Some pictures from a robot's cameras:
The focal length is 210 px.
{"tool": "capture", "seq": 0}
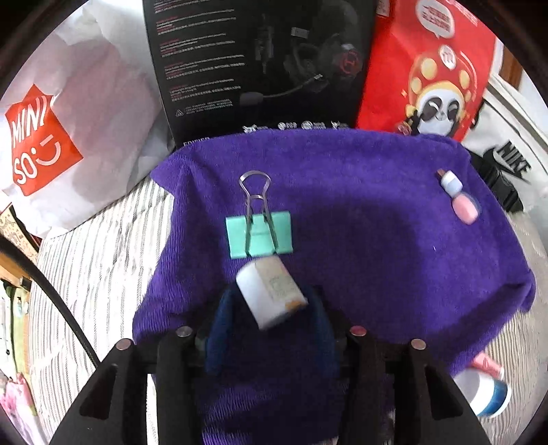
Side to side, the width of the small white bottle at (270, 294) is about 2.7 centimetres.
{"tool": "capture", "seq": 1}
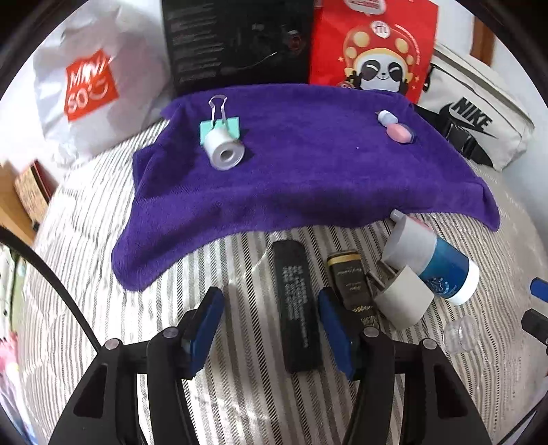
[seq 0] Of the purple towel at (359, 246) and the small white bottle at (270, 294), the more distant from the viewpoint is the purple towel.
